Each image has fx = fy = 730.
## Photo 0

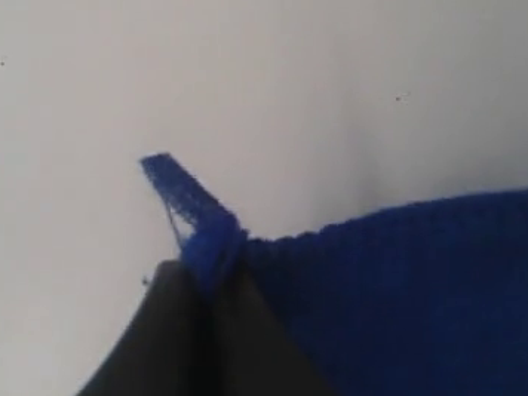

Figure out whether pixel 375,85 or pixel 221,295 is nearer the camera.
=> Pixel 221,295.
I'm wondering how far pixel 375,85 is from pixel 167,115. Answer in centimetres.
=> ~6.5 cm.
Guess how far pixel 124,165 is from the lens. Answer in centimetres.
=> ~22.4 cm.
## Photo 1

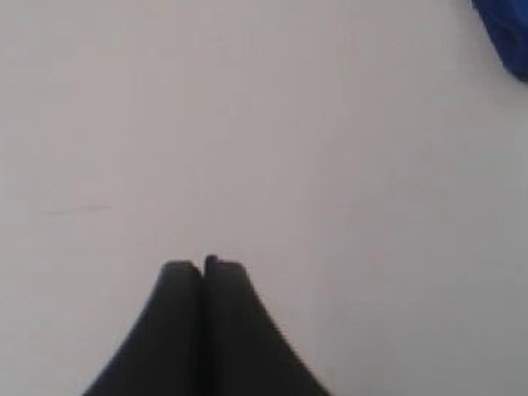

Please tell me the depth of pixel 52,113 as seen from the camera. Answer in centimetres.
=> ~30.6 cm.
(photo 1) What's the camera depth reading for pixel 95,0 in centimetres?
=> ~36.1 cm.
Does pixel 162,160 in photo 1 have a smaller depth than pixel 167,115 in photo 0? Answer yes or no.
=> No.
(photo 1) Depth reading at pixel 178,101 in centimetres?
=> ~31.5 cm.
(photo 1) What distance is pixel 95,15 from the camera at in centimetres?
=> ~35.3 cm.
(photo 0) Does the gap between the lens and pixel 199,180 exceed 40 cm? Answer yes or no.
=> No.
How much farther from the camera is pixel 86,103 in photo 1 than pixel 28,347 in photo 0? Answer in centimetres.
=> 10.1 cm.
